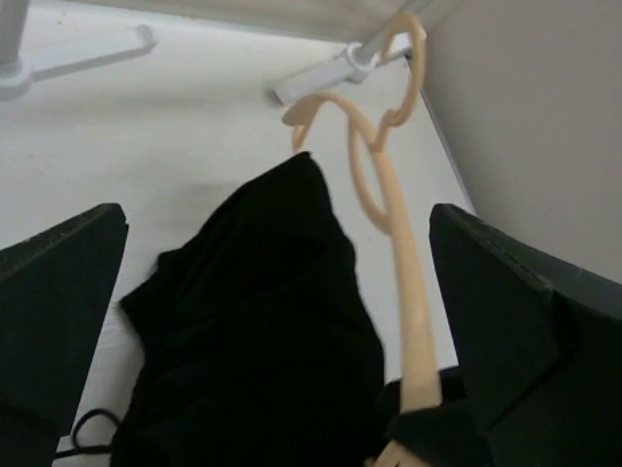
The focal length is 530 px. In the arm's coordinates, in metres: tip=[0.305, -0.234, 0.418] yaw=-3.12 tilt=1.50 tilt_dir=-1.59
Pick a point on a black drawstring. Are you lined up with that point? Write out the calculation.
Black drawstring: pixel (109, 415)
Where the gripper would land if lowered straight down: (68, 415)
Offset right in the image ~ 0.032 m
Offset up in the image ~ 0.000 m
Image right, in the arm's axes = (cos(yaw), sin(yaw)) = (cos(-3.12), sin(-3.12)) = (-1.000, -0.022)
Image up, in the arm's axes = (-sin(yaw), cos(yaw)) = (0.022, -1.000)
Move = offset right * image right + offset up * image up = 0.032 * (-1.000, -0.022) + 0.000 * (0.022, -1.000) = (-0.032, -0.001) m
New position = tip + move = (0.305, -0.234) + (-0.032, -0.001) = (0.273, -0.235) m
Length of the move = sqrt((-0.032)**2 + (-0.001)**2) = 0.032 m
Lined up (within 0.02 m)? 0.032 >= 0.02, so no
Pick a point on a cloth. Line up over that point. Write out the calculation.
Cloth: pixel (261, 378)
Where the gripper would land if lowered straight down: (68, 415)
Offset right in the image ~ 0.104 m
Offset up in the image ~ 0.011 m
Image right, in the arm's axes = (cos(yaw), sin(yaw)) = (cos(-3.12), sin(-3.12)) = (-1.000, -0.022)
Image up, in the arm's axes = (-sin(yaw), cos(yaw)) = (0.022, -1.000)
Move = offset right * image right + offset up * image up = 0.104 * (-1.000, -0.022) + 0.011 * (0.022, -1.000) = (-0.104, -0.013) m
New position = tip + move = (0.305, -0.234) + (-0.104, -0.013) = (0.201, -0.247) m
Length of the move = sqrt((-0.104)**2 + (-0.013)**2) = 0.105 m
Already lined up (within 0.02 m)? 0.105 >= 0.02, so no
